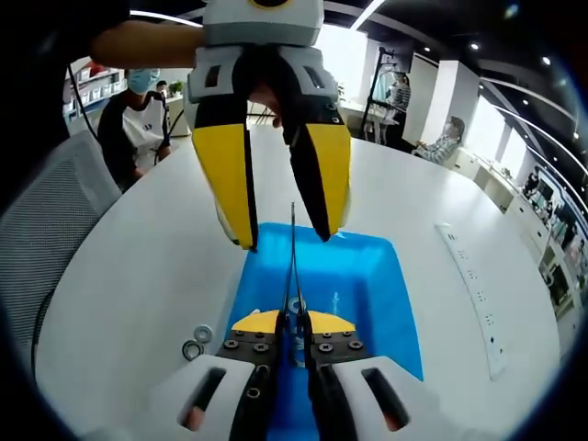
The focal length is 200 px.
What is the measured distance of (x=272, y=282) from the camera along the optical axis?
0.17 m

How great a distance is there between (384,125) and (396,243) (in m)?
2.15

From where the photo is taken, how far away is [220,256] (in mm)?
190

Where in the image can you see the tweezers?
[293,243]

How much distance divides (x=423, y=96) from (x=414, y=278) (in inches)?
173.90

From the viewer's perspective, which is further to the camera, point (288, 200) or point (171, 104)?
point (171, 104)

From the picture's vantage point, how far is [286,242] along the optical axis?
0.541 ft

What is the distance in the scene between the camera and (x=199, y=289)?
6.18 inches

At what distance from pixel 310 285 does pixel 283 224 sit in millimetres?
64

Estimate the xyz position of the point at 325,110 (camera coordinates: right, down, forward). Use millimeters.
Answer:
(14, -53, 78)

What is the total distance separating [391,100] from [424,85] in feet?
8.91

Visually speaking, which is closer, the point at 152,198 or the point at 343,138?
the point at 343,138

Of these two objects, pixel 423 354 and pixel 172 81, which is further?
pixel 172 81

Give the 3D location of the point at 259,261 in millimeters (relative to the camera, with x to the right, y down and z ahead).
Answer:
(-32, 32, 166)

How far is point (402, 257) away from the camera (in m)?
0.22

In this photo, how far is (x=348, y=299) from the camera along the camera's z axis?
0.17 meters

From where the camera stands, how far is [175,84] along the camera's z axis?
2.30 m

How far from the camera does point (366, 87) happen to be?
2.88m
